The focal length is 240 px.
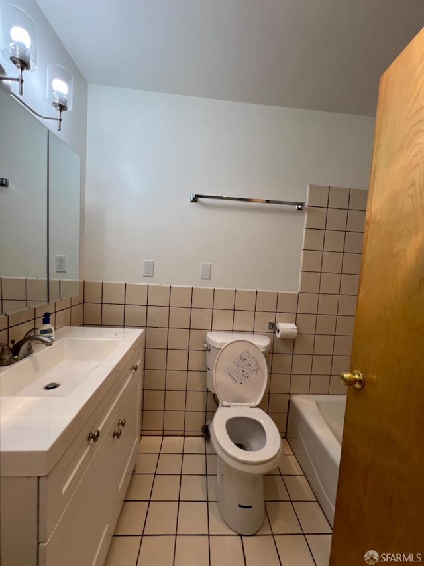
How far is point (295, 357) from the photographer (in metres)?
1.77

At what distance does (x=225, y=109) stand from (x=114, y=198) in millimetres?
946

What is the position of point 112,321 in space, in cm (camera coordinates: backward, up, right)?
(-166, -27, -69)

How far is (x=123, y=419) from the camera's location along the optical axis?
3.62ft

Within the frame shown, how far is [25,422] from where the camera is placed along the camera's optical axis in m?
0.62

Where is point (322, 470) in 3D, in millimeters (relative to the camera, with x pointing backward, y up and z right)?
(-1353, -1069, 633)

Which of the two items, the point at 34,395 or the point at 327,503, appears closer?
the point at 34,395

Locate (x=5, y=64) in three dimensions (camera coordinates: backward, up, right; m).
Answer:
(-0.94, 0.87, -0.82)

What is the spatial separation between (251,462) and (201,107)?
2.06 metres

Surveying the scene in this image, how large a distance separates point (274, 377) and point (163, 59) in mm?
2111

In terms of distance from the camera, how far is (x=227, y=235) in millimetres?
1662

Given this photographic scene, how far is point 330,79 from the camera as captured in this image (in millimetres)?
1363

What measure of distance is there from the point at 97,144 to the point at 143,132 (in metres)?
0.31

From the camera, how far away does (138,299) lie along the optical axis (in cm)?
165

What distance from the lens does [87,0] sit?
3.39ft

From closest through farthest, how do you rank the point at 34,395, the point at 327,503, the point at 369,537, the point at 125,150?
1. the point at 369,537
2. the point at 34,395
3. the point at 327,503
4. the point at 125,150

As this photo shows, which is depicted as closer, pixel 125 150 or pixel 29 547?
pixel 29 547

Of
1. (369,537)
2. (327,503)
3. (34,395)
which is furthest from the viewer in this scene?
(327,503)

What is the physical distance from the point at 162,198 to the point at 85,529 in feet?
5.24

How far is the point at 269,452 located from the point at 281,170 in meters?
1.68

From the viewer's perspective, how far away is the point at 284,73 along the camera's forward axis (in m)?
1.34

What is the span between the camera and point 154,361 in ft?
5.60
